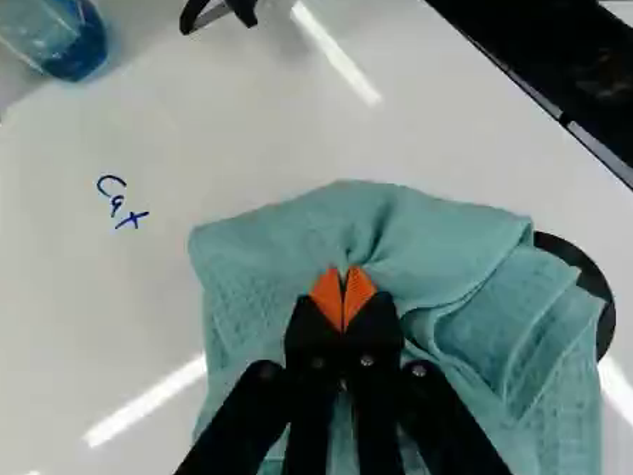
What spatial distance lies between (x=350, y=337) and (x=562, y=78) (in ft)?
0.824

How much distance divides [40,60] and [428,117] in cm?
31.0

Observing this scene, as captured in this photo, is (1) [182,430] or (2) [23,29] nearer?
(1) [182,430]

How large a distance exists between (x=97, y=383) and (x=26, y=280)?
4.03 inches

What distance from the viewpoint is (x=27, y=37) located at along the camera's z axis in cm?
26.0

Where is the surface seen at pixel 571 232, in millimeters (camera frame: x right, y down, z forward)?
(158, -3, 199)

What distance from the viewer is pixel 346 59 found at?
0.261 metres

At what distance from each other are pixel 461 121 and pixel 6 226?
0.363 metres

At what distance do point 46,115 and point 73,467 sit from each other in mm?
278

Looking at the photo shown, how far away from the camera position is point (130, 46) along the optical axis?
308 mm

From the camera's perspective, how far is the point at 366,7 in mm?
269

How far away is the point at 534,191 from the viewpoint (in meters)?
0.209

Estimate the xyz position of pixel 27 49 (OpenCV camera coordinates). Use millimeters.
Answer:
(-222, -146, 266)

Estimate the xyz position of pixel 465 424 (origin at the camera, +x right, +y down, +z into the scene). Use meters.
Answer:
(0.046, 0.057, 0.103)

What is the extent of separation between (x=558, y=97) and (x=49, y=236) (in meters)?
0.399

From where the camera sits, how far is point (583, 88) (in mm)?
228

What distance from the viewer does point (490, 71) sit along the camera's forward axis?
9.24 inches

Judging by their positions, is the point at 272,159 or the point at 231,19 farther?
the point at 231,19

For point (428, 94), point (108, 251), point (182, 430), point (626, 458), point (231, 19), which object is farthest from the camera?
point (231, 19)

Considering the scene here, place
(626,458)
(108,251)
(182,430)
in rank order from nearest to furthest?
1. (626,458)
2. (182,430)
3. (108,251)

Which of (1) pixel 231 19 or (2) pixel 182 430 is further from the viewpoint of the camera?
(1) pixel 231 19

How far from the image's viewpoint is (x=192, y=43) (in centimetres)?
29.5

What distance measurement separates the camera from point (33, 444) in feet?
0.776
